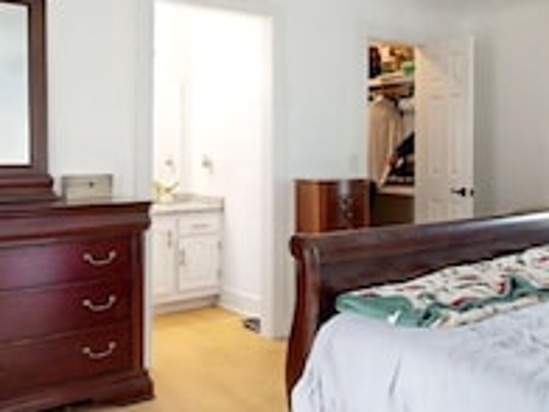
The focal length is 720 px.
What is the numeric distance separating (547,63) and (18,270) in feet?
11.7

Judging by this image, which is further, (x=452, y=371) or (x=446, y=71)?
(x=446, y=71)

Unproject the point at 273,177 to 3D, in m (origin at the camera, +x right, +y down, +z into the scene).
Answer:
(0.03, -0.19, 4.61)

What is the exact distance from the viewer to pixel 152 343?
176 inches

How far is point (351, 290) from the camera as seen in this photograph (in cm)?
264

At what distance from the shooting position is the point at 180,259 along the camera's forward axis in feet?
18.0

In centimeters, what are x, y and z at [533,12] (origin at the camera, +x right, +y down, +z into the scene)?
(189, -141, 489)

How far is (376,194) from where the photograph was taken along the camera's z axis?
20.4ft

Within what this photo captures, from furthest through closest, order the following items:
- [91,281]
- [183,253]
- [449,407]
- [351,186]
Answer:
[183,253] > [351,186] > [91,281] > [449,407]

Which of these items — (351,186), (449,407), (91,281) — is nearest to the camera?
(449,407)

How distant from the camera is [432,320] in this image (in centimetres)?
226

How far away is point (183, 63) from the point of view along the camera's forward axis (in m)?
5.88

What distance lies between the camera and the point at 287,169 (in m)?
4.63

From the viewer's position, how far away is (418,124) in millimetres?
5411

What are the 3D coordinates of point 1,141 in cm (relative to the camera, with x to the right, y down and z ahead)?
(-126, -33, 372)

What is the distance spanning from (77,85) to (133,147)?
43 cm

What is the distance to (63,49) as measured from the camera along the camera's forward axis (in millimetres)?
3853

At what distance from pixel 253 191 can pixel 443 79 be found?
161 cm

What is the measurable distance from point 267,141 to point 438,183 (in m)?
1.43

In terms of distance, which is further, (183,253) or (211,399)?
(183,253)

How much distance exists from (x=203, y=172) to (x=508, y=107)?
240cm

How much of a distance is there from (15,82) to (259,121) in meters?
1.56
